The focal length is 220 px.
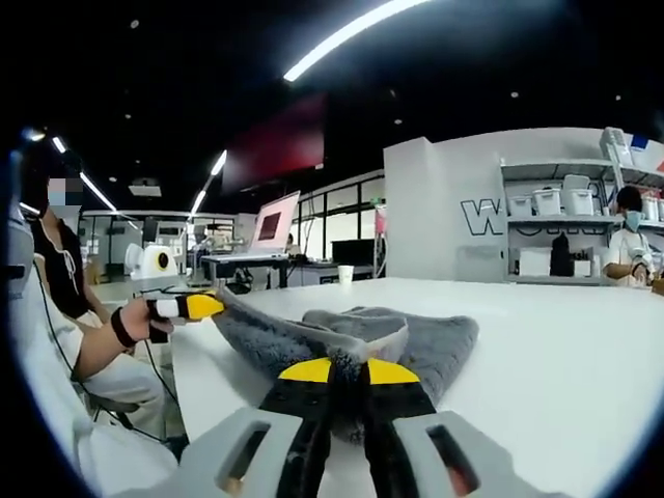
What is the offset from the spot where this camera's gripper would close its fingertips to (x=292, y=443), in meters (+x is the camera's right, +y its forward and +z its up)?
(-0.026, -0.084, 0.005)

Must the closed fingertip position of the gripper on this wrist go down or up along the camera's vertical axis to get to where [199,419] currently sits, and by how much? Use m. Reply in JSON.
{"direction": "down", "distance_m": 0.070}

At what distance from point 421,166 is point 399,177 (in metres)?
0.362

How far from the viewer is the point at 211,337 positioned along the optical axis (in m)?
0.285

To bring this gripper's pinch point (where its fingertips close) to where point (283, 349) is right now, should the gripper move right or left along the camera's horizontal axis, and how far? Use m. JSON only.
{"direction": "left", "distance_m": 0.059}

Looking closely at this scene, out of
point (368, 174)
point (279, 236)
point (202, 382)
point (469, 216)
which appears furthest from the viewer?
point (368, 174)

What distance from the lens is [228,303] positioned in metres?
0.220

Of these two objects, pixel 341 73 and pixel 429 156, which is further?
pixel 429 156

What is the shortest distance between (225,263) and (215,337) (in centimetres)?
37.2

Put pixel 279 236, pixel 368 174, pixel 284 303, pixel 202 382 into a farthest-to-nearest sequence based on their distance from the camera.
pixel 368 174 > pixel 279 236 > pixel 284 303 > pixel 202 382

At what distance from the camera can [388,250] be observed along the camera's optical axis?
299.9cm

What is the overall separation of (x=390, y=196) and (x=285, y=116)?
2.413 metres

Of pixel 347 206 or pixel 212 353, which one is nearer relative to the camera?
pixel 212 353

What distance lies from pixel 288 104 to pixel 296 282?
2.190m

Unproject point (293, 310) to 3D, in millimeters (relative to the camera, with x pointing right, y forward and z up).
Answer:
(-122, 500, -120)

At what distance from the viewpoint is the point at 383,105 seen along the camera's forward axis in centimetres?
220.8

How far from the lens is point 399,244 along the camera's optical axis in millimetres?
2878

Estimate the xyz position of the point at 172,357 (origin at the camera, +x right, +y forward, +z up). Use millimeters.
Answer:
(-220, 195, -125)

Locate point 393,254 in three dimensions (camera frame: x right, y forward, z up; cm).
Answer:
(67.0, 294.2, 6.9)

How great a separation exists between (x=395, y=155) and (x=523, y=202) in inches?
75.16

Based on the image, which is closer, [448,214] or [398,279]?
[398,279]

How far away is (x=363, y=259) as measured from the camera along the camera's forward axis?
3.625 meters

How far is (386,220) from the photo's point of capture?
9.903 feet

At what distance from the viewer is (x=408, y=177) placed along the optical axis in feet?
9.072

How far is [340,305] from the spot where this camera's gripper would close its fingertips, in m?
0.446

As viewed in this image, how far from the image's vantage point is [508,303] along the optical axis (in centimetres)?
48.9

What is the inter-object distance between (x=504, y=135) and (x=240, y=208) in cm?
661.1
